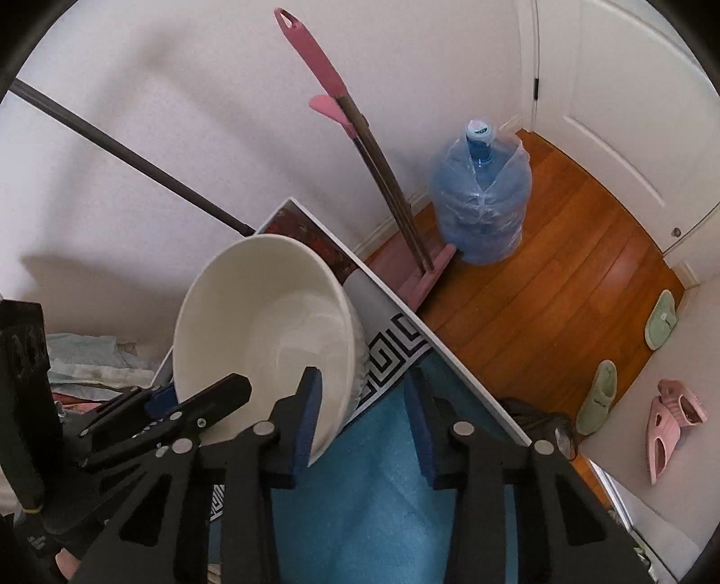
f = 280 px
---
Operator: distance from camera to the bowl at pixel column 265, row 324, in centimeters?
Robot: 15.7 centimetres.
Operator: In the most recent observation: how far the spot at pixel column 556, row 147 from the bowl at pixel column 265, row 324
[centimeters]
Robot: 120.7 centimetres.
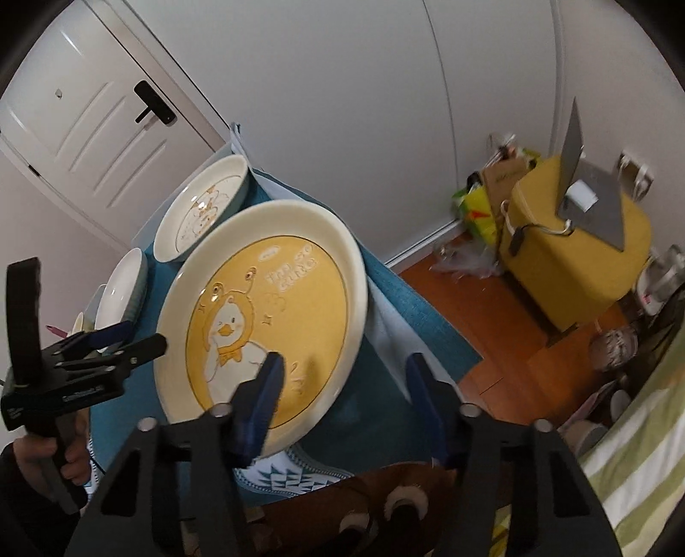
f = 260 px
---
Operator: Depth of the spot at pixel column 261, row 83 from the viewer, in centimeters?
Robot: 34.9 centimetres.
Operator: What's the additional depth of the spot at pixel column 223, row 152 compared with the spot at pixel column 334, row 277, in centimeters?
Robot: 13.8 centimetres.
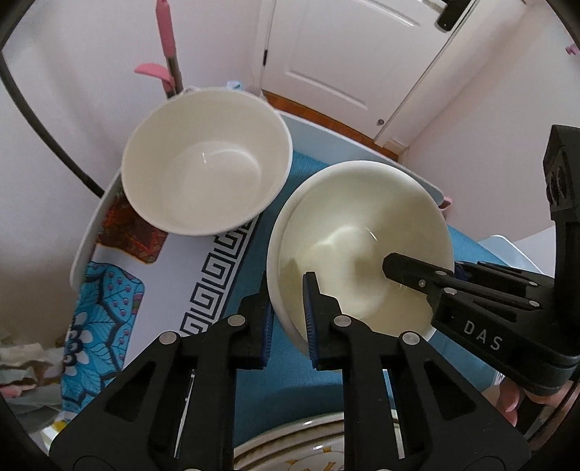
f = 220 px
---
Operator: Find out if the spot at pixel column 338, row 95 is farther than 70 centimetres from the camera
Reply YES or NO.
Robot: YES.
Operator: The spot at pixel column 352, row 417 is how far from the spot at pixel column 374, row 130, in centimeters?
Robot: 127.3 centimetres.
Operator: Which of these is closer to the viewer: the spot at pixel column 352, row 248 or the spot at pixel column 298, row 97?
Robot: The spot at pixel column 352, row 248.
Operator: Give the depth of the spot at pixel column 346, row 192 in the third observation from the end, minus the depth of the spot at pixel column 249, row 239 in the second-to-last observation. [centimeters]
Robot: 44.0 centimetres.
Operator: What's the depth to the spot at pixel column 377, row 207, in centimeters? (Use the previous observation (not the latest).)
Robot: 70.9 centimetres.
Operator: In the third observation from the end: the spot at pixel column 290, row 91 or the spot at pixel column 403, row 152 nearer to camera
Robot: The spot at pixel column 290, row 91.
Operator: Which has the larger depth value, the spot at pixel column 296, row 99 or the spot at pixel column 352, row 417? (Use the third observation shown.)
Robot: The spot at pixel column 296, row 99.
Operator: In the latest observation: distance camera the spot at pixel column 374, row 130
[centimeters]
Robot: 106.2 centimetres.
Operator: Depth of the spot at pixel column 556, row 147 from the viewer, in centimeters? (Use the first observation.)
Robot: 76.4 centimetres.
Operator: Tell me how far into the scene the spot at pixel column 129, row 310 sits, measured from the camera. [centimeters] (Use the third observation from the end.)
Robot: 49.8 centimetres.
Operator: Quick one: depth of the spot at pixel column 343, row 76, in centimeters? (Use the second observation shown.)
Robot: 39.1 centimetres.
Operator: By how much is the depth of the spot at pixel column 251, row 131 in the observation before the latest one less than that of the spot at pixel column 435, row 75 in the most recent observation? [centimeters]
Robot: 18.1 centimetres.
